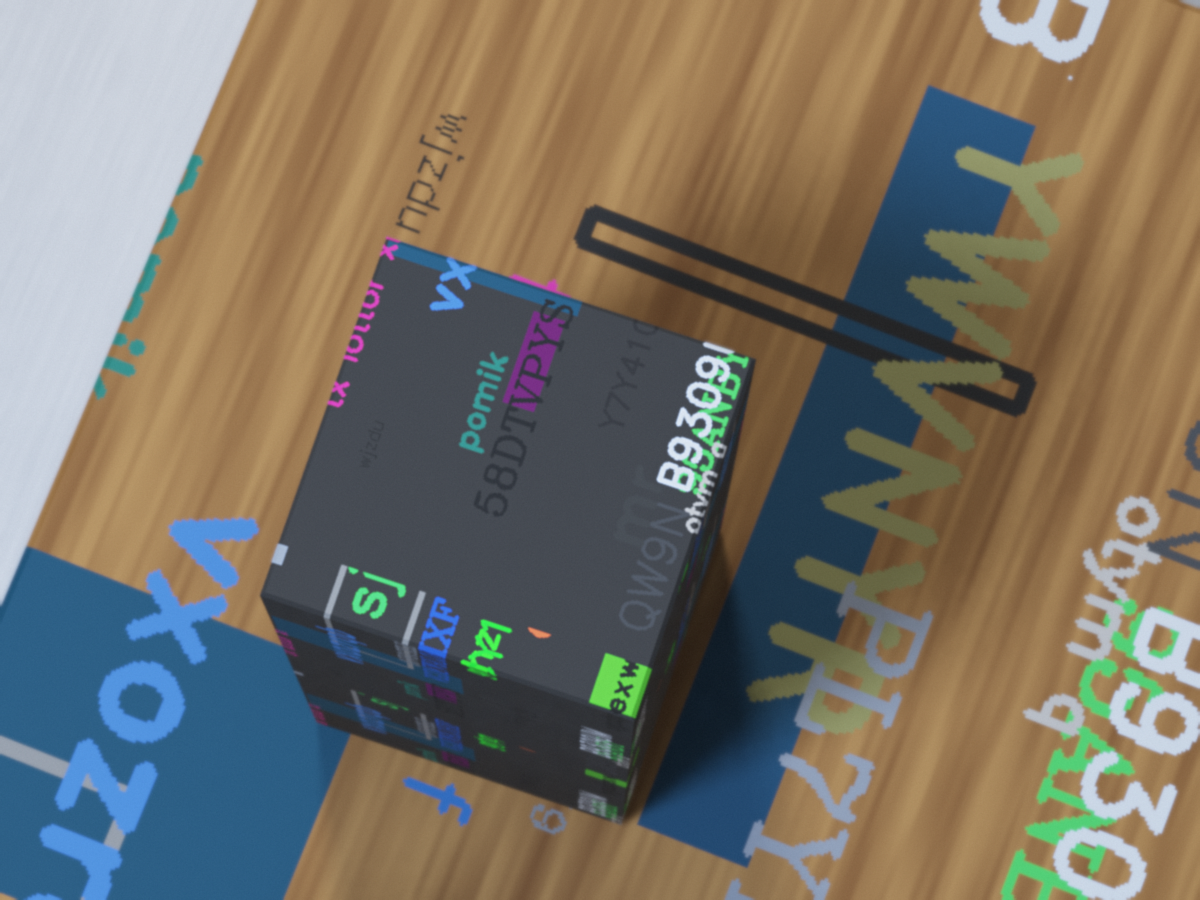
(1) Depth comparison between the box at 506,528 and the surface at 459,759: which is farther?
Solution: the surface at 459,759
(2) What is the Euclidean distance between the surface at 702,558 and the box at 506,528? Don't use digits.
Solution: eleven centimetres
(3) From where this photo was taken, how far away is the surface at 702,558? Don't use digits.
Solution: ninety-three centimetres
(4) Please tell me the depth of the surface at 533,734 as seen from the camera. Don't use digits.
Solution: eighty-nine centimetres
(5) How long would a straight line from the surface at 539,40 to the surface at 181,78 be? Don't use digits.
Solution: eighty-seven centimetres
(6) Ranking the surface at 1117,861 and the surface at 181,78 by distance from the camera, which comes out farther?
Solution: the surface at 181,78
